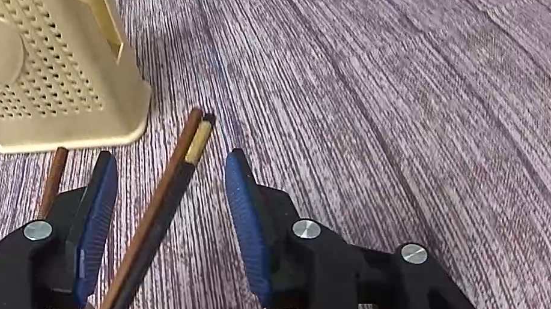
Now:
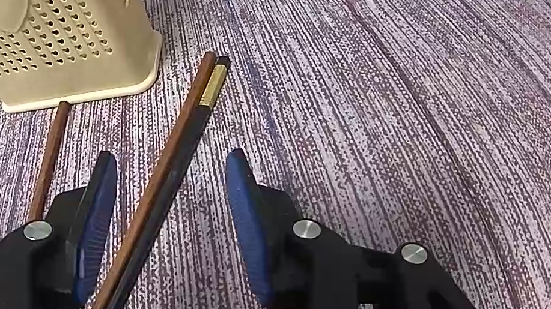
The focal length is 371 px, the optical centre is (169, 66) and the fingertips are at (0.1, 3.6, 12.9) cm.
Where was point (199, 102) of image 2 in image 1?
[184, 159]
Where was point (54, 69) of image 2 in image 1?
[48, 118]
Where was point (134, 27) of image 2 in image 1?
[124, 82]
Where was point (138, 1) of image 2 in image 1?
[129, 52]
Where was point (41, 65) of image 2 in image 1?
[35, 113]
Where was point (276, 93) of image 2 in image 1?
[257, 152]
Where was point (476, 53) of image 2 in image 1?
[454, 113]
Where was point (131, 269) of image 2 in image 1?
[119, 308]
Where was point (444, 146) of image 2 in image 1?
[414, 207]
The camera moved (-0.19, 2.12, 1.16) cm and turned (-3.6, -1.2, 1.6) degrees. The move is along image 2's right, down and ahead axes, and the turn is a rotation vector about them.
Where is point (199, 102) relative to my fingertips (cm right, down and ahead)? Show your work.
Same point in image 1: (184, 159)
Lens distortion: small
Without the rotation = (184, 159) rotated by (3.6, 1.2, -1.6) degrees = (194, 134)
Disparity in y = 134 - 102 = 32 px
Pixels from centre = 134 - 66 = 68 px
Depth = (focal length · move down - pixels from centre · move ahead) / disparity = (371 · 2.12 - 68 · 1.16) / 32 = (786.52 - 78.88) / 32 = 707.64 / 32 = 22.1 cm
Right of the camera = (x - centre x) · depth / focal length = (199 - 169) · 22.1 / 371 = 1.8 cm
Down from the camera = (y - centre y) · depth / focal length = (102 - 66) · 22.1 / 371 = 2.1 cm
Offset = (right, down, depth) - fingertips = (1.8, 2.1, 22.1) - (0.1, 3.6, 12.9) = (1.7, -1.5, 9.2) cm
Is that point where the fingertips would close? no
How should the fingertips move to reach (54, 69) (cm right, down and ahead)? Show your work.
Same point in image 1: (48, 118)
Lens distortion: too large to triangulate
Estimated depth ≈ 23.6 cm
Right of the camera ≈ -7.6 cm
Down from the camera ≈ 0.2 cm
Offset = (right, down, depth) - fingertips = (-7.6, 0.2, 23.6) - (0.1, 3.6, 12.9) = (-7.7, -3.4, 10.7) cm
Is that point where the fingertips would close? no
